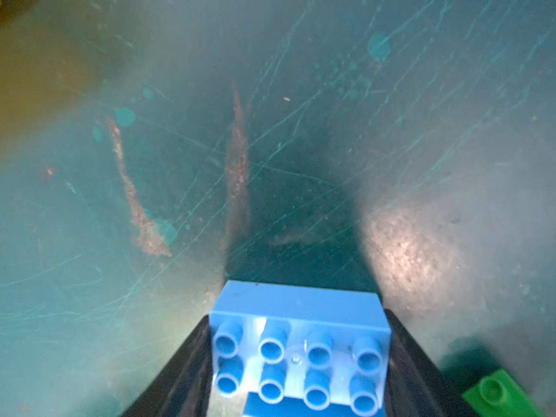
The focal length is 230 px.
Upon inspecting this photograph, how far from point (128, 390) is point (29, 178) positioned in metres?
0.11

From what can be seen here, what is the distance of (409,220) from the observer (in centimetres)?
8.9

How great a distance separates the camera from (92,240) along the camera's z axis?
0.359ft

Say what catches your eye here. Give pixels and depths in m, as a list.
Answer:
- light blue lego (299, 313): 0.086 m

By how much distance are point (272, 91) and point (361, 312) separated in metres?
0.08

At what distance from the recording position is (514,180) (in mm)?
80

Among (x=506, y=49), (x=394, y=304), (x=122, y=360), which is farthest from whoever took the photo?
(x=122, y=360)

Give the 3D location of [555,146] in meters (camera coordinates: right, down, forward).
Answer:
(0.095, -0.020, 0.076)

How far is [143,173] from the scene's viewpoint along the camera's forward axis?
98 mm

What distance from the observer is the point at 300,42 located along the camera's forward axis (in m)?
0.08

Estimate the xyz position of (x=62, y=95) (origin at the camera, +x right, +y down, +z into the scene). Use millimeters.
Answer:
(-87, -43, 95)

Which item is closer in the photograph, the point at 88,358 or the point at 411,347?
the point at 411,347

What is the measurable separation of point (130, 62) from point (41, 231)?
3.32 inches

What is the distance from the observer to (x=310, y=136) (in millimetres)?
86

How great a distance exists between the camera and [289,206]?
9.3 centimetres

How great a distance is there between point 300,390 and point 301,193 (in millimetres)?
67

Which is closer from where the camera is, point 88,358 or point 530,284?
point 530,284

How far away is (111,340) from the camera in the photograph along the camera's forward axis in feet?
0.40
